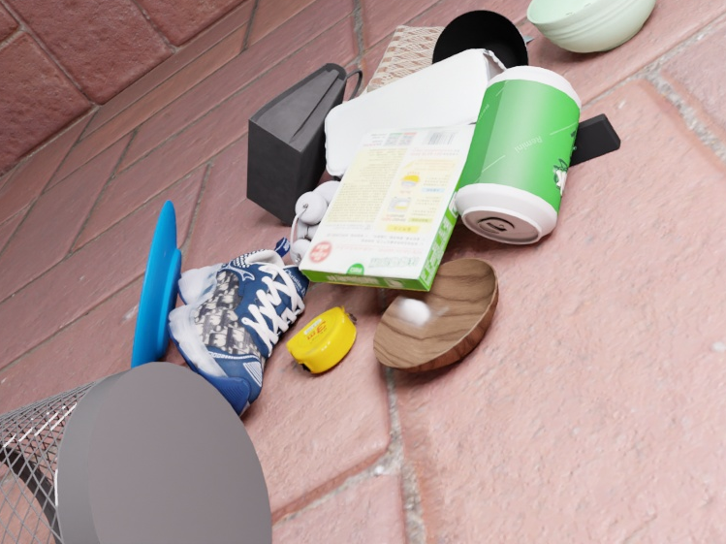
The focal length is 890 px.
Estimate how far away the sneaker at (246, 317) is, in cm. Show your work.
Edges: (286, 239), (211, 384)
True size parallel to the image plane ≈ 16.4 cm
Size in the image = √((286 - 211)² + (384 - 239)²) = 163 px
Distance from the camera = focal length × true size / size in the image = 890 × 16.4 / 163 = 89.5 cm
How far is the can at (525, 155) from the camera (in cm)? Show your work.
Edges: (543, 67), (499, 243)
True size parallel to the image plane ≈ 15.7 cm
Size in the image = √((543 - 499)² + (243 - 67)²) = 181 px
Distance from the camera = focal length × true size / size in the image = 890 × 15.7 / 181 = 77.2 cm
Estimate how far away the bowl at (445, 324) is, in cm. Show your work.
Edges: (380, 362), (497, 278)
True size parallel to the image plane ≈ 11.8 cm
Size in the image = √((497 - 380)² + (362 - 278)²) = 144 px
Distance from the camera = focal length × true size / size in the image = 890 × 11.8 / 144 = 72.9 cm
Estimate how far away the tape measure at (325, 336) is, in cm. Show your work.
Edges: (299, 364), (353, 316)
True size parallel to the image plane ≈ 6.6 cm
Size in the image = √((353 - 299)² + (364 - 316)²) = 72 px
Distance from the camera = focal length × true size / size in the image = 890 × 6.6 / 72 = 81.6 cm
